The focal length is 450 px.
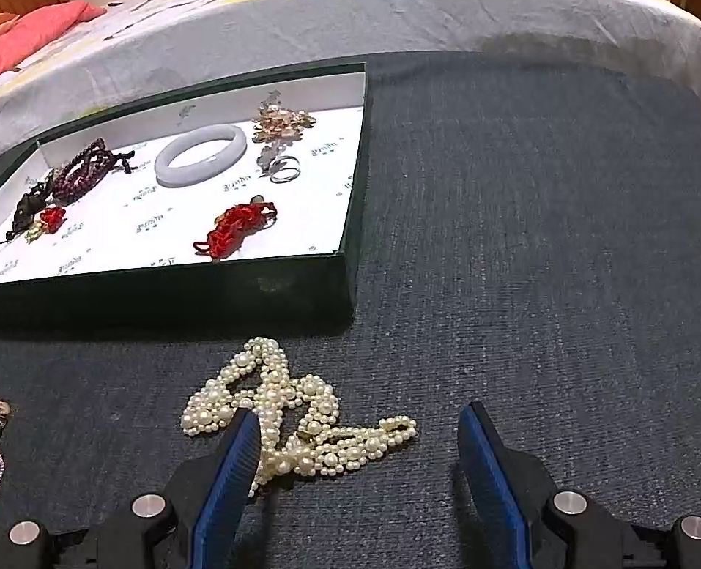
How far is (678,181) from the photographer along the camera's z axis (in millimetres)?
220

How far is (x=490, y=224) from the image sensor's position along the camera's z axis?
21.0 cm

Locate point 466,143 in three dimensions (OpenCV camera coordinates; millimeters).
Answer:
(73, -90, 270)

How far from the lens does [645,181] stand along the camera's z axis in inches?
8.76

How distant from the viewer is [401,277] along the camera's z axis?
193 millimetres

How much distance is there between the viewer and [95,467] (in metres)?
0.145

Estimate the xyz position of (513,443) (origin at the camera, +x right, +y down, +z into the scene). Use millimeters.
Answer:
(53, 51, 132)

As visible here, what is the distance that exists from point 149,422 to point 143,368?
2.8 cm

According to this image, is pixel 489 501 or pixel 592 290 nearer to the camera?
pixel 489 501

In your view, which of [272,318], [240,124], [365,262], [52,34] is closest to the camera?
[272,318]

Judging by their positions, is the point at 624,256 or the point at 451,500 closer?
the point at 451,500

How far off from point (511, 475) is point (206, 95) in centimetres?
33.8

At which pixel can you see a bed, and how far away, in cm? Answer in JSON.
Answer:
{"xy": [354, 6], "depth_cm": 42.4}

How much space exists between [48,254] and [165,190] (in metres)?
0.093

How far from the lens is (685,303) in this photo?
15.7 cm

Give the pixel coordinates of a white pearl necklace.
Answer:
(281, 412)

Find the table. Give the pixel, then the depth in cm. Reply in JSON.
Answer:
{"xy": [574, 291], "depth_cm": 17.2}

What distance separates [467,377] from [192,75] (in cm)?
50.3

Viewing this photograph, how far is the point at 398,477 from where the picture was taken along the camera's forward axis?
13.1cm

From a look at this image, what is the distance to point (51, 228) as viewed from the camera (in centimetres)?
26.9
